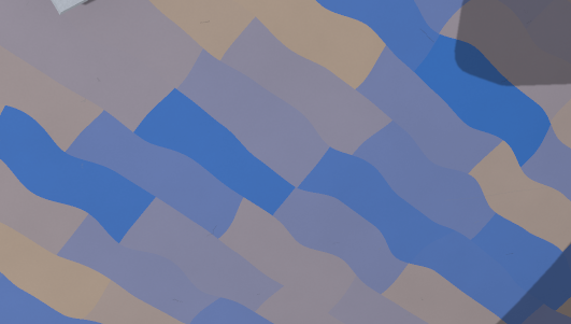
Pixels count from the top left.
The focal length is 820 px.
Checking: how far is point (x=48, y=83) from my camera right now? Measure in mm. No need to be exact. Leave out the unit.
318
distance from camera to point (x=118, y=179)? Measure in mm. No need to be exact. Leave out the unit.
342
Point (x=115, y=29) further away than point (x=267, y=240)?
no
How far away from the viewer does point (x=325, y=5) sit? Measure in mm. No need to be exact. Leave out the unit.
329
How far is it from point (x=118, y=179) over to point (x=267, y=240)? Measure in mm. No need to be exact. Leave out the unit.
74
